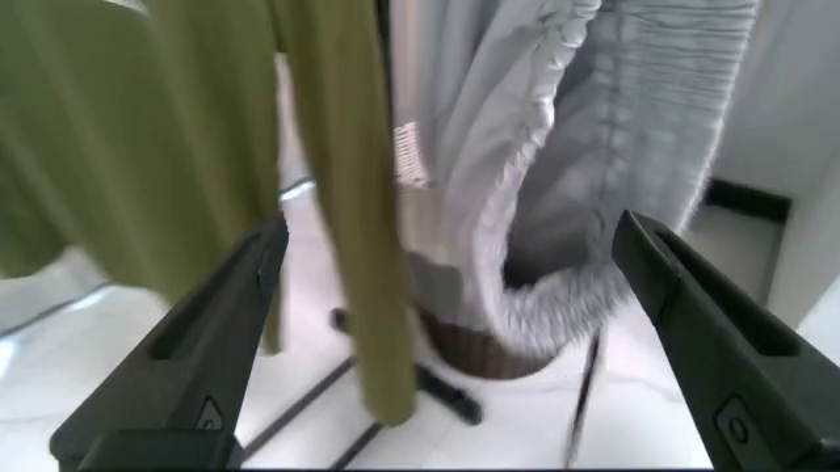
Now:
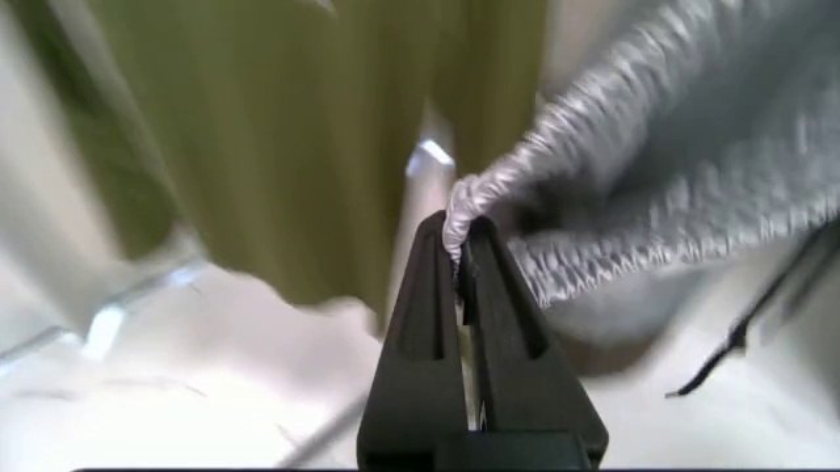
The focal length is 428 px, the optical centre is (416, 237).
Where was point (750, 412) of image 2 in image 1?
[642, 398]
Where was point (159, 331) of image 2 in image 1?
[55, 360]
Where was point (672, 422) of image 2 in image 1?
[574, 414]
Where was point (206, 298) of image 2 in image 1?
[112, 322]
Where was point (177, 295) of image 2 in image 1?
[79, 321]
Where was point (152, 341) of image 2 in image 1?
[47, 372]
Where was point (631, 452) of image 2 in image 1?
[537, 446]
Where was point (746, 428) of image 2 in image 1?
[638, 413]
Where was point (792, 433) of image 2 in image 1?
[675, 413]
